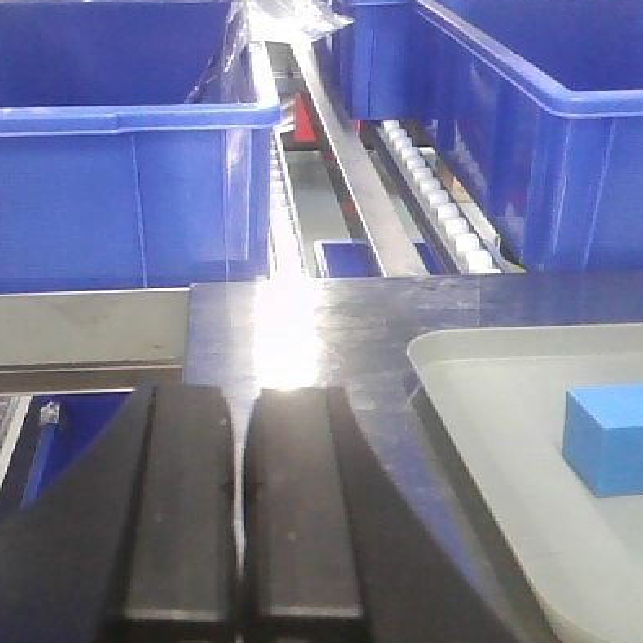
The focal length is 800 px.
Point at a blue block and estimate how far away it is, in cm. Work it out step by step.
Pixel: (621, 443)
Endpoints: (622, 384), (622, 494)
Span in the image = 494 - 384 = 110 px
Actual span ≈ 4.8 cm
Depth = focal length × actual span / span in the image = 800 × 4.8 / 110 = 34.9 cm
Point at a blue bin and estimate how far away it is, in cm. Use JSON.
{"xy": [38, 144], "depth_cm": 58.0}
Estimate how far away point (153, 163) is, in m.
0.592
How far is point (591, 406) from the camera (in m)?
0.356
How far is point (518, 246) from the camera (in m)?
0.686
